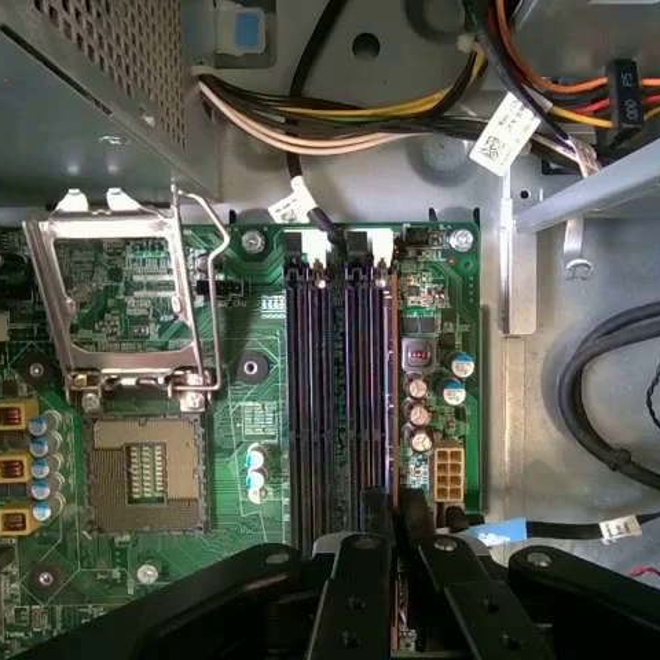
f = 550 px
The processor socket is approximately 4 centimetres in width.
